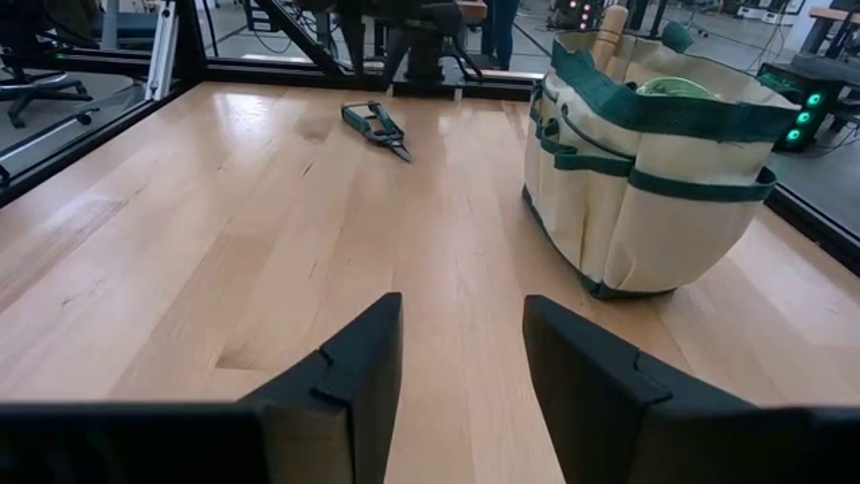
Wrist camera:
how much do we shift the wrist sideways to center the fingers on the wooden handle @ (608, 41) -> 0.125 m right
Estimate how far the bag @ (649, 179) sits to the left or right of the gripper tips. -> 0.114 m right
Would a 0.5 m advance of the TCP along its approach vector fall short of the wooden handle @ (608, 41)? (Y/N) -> N
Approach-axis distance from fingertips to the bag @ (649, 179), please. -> 0.146 m
